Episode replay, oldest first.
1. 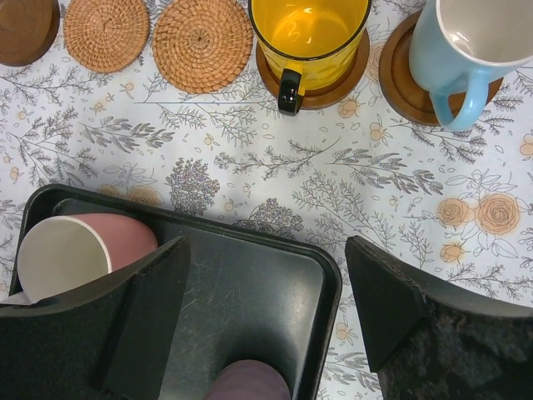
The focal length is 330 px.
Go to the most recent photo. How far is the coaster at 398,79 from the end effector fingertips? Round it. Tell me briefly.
24 centimetres away.
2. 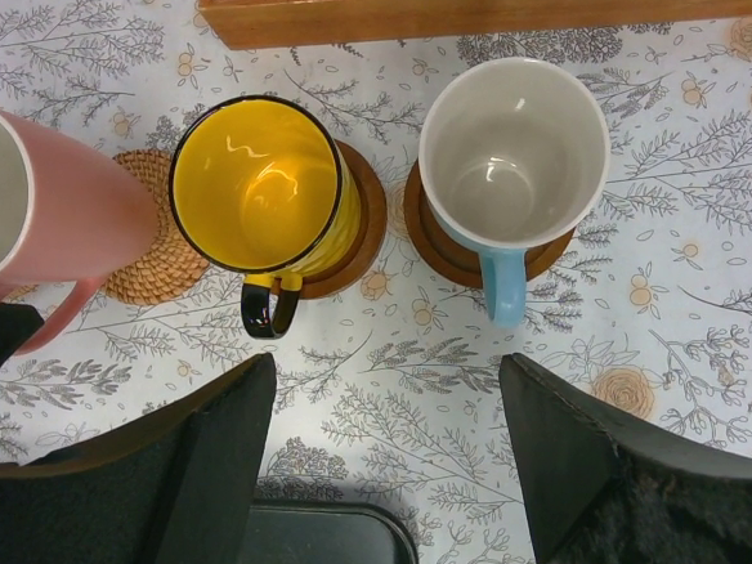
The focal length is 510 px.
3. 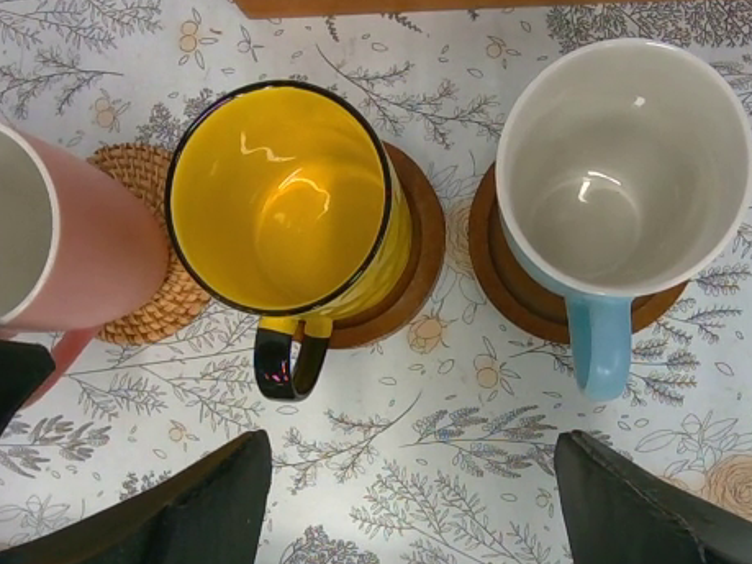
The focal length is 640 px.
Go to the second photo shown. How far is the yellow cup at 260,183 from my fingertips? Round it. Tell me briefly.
About 22 centimetres straight-line.
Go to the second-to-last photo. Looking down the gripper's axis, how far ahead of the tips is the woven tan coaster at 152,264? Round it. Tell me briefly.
Looks like 16 centimetres.
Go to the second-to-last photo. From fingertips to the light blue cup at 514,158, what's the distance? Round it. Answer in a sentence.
The gap is 20 centimetres.
